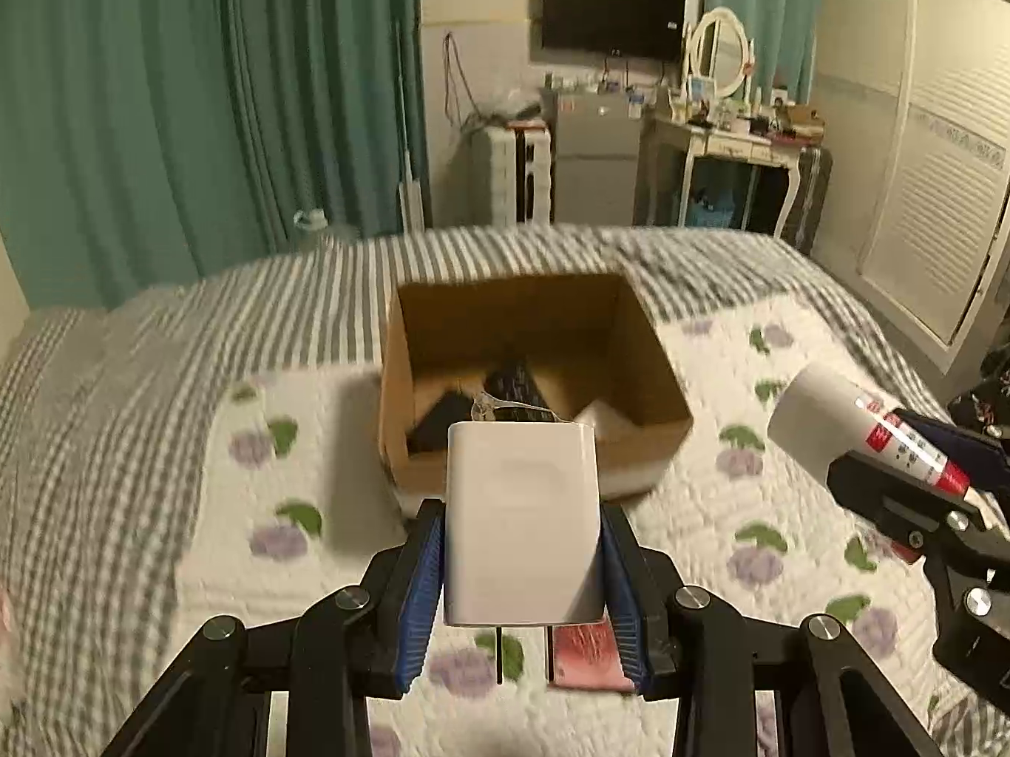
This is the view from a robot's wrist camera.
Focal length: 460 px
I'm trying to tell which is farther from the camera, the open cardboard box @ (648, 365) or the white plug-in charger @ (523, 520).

the open cardboard box

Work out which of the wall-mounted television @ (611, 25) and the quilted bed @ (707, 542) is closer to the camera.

the quilted bed

